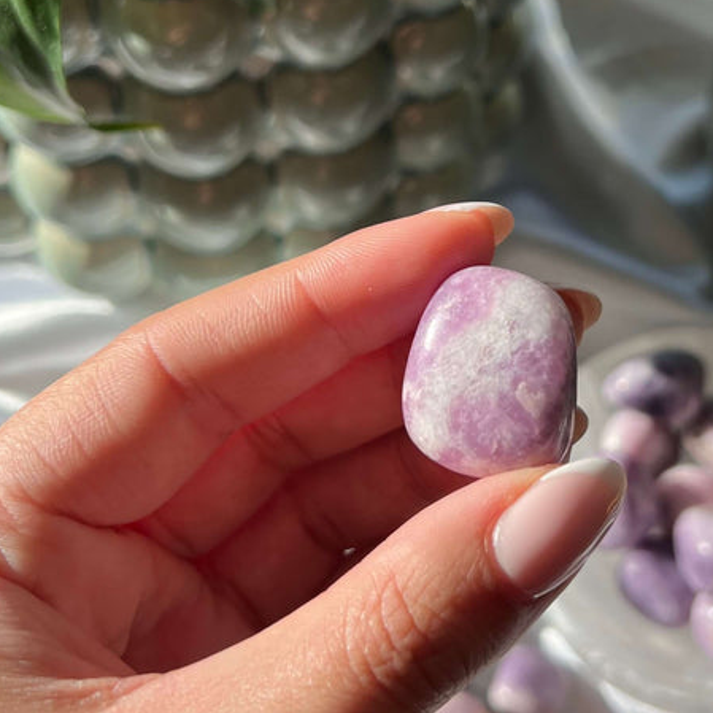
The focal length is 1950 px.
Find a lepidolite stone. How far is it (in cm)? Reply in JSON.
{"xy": [491, 373], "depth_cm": 23.4}
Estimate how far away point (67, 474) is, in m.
0.254
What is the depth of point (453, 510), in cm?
22.6
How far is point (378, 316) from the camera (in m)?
0.264
